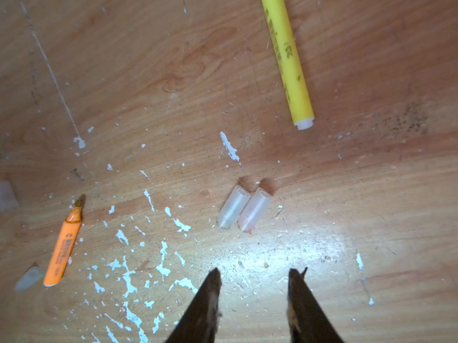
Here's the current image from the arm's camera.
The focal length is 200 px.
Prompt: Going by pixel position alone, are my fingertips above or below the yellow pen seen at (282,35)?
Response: below

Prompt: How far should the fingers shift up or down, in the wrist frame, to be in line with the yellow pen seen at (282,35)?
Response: 104 mm up

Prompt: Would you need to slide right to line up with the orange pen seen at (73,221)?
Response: nope

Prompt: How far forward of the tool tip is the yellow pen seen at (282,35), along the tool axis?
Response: 101 mm

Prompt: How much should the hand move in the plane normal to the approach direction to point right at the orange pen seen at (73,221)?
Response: 202 mm to the left, 62 mm down

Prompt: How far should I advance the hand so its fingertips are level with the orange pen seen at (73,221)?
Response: 112 mm

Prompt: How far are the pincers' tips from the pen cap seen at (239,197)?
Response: 77 mm

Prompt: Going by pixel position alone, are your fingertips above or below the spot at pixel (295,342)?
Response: above

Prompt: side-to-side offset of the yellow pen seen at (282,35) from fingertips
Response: 22 mm to the right

